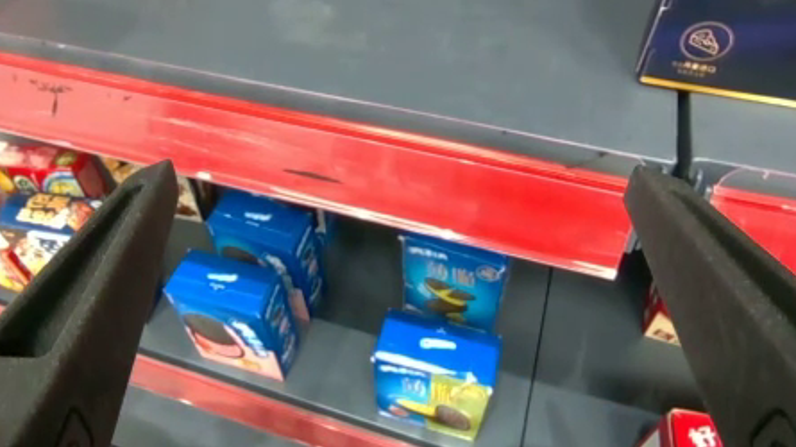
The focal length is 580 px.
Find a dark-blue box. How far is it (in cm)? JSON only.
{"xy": [435, 358], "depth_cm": 49.5}
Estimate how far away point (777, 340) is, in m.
0.077
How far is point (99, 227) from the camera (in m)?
0.095
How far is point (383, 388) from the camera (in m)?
0.533
